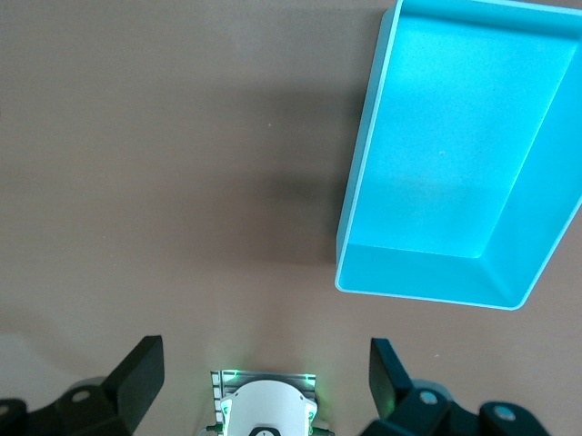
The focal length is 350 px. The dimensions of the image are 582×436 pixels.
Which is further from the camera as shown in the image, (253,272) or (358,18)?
(253,272)

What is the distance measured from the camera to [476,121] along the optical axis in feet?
1.412

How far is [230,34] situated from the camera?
39.3 centimetres

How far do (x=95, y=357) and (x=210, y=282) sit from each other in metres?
0.300

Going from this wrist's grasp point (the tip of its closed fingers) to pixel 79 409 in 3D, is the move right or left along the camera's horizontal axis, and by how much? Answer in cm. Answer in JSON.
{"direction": "left", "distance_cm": 5.1}

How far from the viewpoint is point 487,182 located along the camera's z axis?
0.466 metres

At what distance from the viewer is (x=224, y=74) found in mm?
413

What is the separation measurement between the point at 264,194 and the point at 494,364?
1.722 ft

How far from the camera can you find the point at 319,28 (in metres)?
0.388

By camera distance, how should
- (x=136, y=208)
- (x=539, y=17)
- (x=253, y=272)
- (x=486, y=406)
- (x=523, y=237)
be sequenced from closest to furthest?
(x=486, y=406) → (x=539, y=17) → (x=523, y=237) → (x=136, y=208) → (x=253, y=272)

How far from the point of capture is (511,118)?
0.427 m

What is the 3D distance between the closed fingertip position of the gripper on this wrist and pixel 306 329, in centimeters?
45.8

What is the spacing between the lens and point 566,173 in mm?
385

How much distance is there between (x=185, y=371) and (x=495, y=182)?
0.614 metres

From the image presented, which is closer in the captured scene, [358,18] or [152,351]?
[152,351]

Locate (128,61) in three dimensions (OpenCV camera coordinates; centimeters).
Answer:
(-19.3, -18.6, 40.9)

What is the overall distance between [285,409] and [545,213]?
511mm

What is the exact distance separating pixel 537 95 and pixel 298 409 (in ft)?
2.018

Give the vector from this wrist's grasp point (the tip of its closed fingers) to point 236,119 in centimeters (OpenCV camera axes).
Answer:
(-5.9, -18.5, 27.4)

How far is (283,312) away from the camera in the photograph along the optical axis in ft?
1.916

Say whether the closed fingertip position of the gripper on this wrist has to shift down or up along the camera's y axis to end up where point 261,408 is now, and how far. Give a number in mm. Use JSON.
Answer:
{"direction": "down", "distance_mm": 271}

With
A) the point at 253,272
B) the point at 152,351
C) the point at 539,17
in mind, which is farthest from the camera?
the point at 253,272

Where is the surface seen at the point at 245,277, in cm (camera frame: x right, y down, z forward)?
(-7.5, 9.1, 55.2)

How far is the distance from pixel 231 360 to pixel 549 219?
0.540 metres

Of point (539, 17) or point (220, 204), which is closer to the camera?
point (539, 17)

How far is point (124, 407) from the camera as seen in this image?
0.379 ft

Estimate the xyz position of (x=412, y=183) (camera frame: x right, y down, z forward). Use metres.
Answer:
(0.160, -0.048, 0.471)
